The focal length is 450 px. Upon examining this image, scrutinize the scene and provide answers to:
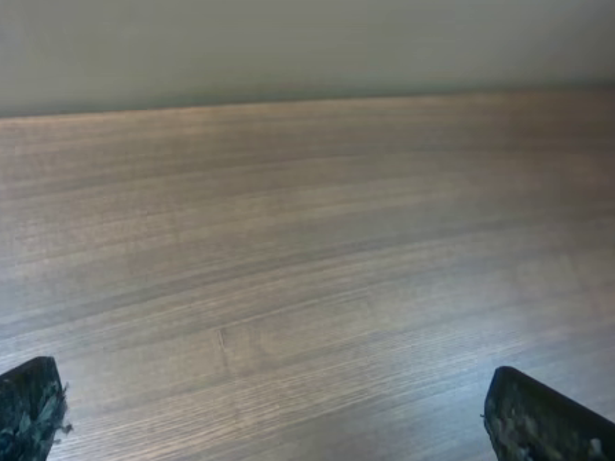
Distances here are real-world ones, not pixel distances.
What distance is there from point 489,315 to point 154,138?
1.464 ft

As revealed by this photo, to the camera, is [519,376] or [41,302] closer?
[519,376]

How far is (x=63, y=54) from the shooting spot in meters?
0.443

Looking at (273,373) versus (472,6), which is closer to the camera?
(273,373)

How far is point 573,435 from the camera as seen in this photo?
0.072 meters

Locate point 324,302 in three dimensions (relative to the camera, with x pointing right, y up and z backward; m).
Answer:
(0.017, -0.077, -0.483)

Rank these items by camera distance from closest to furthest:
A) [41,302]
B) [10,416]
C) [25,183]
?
1. [10,416]
2. [41,302]
3. [25,183]

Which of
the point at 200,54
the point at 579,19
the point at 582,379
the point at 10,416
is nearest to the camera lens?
the point at 10,416

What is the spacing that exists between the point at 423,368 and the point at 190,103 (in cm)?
42.0

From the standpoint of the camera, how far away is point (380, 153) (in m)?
0.610

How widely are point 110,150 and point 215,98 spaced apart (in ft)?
0.505

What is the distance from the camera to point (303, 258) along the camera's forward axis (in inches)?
19.72

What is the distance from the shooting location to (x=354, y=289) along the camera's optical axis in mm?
501

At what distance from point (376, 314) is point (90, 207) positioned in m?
0.327

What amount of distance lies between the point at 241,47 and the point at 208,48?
1.55 inches

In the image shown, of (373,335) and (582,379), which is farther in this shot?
(582,379)

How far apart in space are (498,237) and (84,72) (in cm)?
54.3

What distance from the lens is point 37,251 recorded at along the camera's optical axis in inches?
16.49

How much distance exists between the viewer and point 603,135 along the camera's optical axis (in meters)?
0.776

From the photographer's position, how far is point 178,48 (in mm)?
484

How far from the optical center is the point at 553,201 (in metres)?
0.663

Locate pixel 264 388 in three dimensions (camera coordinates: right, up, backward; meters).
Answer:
(-0.041, -0.151, -0.424)

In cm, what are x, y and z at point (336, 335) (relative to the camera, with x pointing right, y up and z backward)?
(2.9, -10.9, -47.1)
